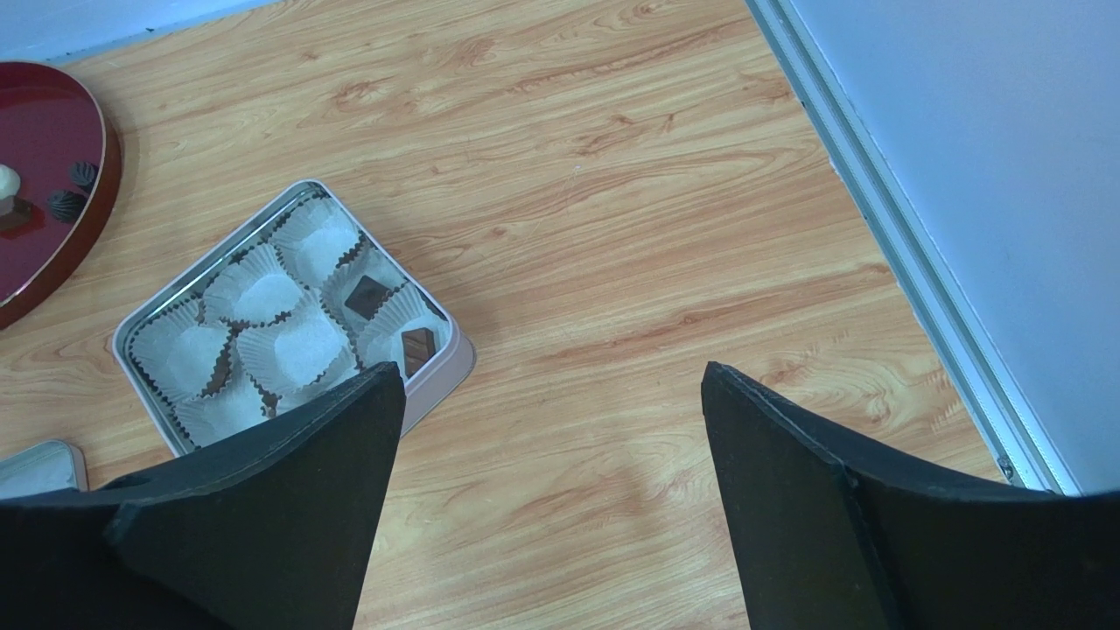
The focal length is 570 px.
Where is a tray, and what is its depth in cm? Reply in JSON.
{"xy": [297, 307], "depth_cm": 40.1}
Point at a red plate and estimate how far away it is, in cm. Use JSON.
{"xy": [56, 128], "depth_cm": 53.5}
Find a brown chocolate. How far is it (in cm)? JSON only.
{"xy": [417, 339], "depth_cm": 40.2}
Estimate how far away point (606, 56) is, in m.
0.495
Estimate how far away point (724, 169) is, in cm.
44.0
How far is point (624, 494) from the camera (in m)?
0.361
